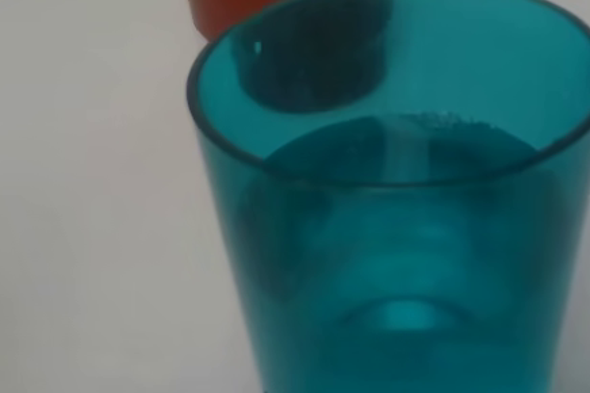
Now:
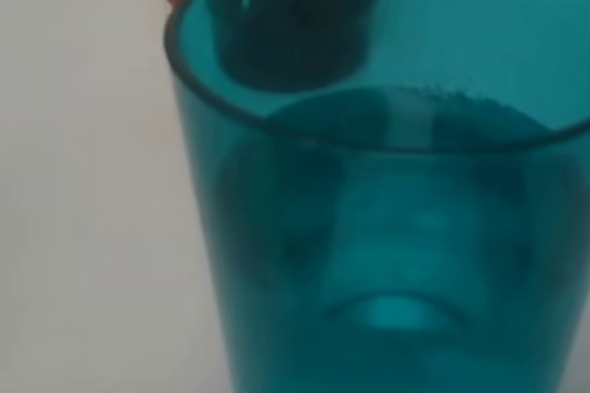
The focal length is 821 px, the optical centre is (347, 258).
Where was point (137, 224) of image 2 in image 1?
[174, 236]
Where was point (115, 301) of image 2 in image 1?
[155, 308]
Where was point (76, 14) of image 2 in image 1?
[116, 40]
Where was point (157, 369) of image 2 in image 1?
[194, 369]
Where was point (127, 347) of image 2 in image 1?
[167, 350]
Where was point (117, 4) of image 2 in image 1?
[153, 29]
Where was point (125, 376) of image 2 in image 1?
[165, 376]
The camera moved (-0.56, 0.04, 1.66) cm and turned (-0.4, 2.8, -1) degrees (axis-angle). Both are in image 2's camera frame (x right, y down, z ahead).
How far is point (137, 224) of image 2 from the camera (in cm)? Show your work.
Same point in image 1: (174, 236)
Lens distortion: small
Without the rotation = (174, 236) rotated by (0.4, -2.8, 1) degrees = (132, 227)
Parallax in x = 132 - 137 = -5 px, too small to triangulate
Estimated depth: about 24.1 cm
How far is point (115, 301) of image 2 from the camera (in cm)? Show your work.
Same point in image 1: (155, 308)
Lens distortion: small
Without the rotation = (155, 308) rotated by (0.4, -2.8, 1) degrees = (111, 299)
Parallax in x = 111 - 115 = -4 px, too small to triangulate
Estimated depth: about 21.7 cm
